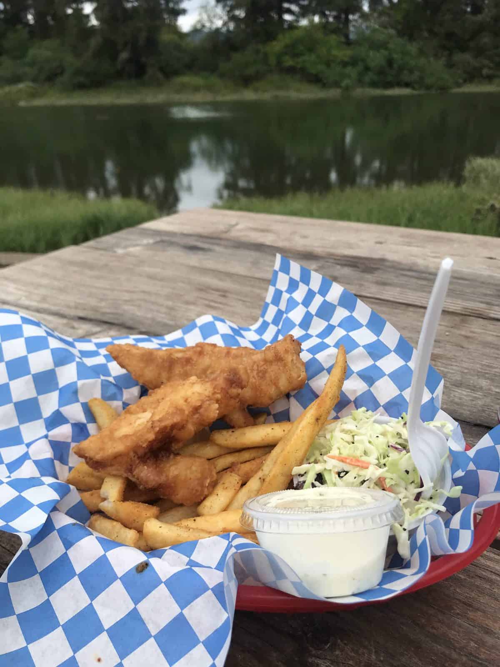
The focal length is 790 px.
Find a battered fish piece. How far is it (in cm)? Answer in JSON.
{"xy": [216, 358], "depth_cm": 48.3}
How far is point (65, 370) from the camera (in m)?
0.502
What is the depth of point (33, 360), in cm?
49.5
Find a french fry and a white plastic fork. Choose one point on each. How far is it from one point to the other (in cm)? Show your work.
French fry: at (307, 428), depth ≈ 41.1 cm
White plastic fork: at (416, 430), depth ≈ 36.5 cm
Offset across the image ≈ 4.8 cm
Depth offset = 41.1 − 36.5 = 4.6 cm
Distance = √(offset across the image² + depth offset²) = √(4.8² + 4.6²) = 6.6 cm
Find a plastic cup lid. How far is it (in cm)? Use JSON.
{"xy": [322, 511], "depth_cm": 33.9}
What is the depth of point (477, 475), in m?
0.386
